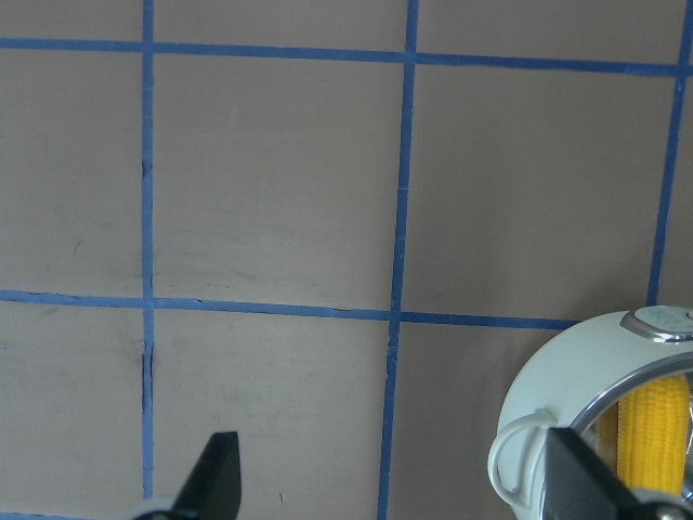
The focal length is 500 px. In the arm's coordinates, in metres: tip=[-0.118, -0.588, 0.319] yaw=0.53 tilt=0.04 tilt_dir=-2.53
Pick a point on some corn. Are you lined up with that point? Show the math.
Corn: at (653, 412)
Where the gripper would land: (376, 285)
Error right in the image ≈ 0.213 m
Error up in the image ≈ -0.087 m
Image right, in the arm's axes = (cos(yaw), sin(yaw)) = (cos(0.53), sin(0.53)) = (0.863, 0.506)
Image up, in the arm's axes = (-sin(yaw), cos(yaw)) = (-0.506, 0.863)
Move = error right × image right + error up × image up = 0.213 × (0.863, 0.506) + (-0.087) × (-0.506, 0.863) = (0.228, 0.033) m
New position = tip + move = (-0.118, -0.588) + (0.228, 0.033) = (0.110, -0.555) m
Distance to move = √(0.228² + 0.033²) = 0.230 m
Lined up (within 0.02 m)? 0.230 ≥ 0.02, so no
